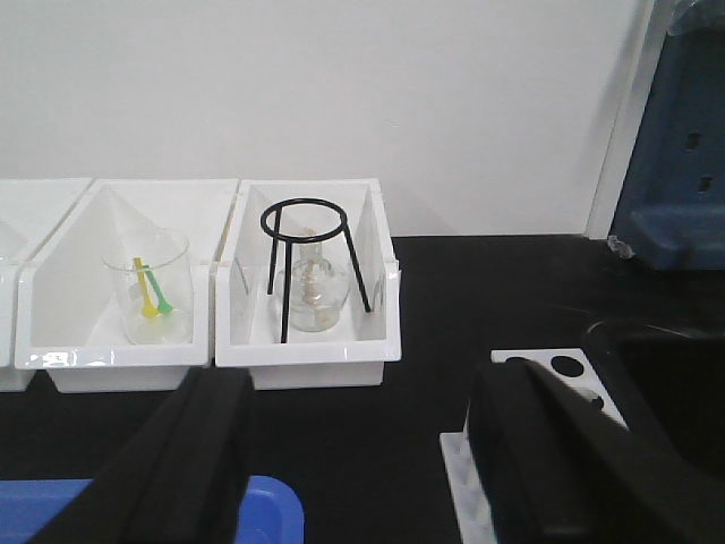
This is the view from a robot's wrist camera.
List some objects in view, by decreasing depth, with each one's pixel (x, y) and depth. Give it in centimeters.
- dark blue machine: [671, 210], 69.6 cm
- white plastic bin: [31, 210], 63.4 cm
- clear glass flask: [318, 288], 55.2 cm
- white plastic bin: [69, 326], 52.2 cm
- clear plastic beaker: [148, 269], 50.3 cm
- white plastic bin: [355, 351], 46.9 cm
- white block with holes: [570, 365], 41.5 cm
- blue plastic tray: [271, 512], 38.8 cm

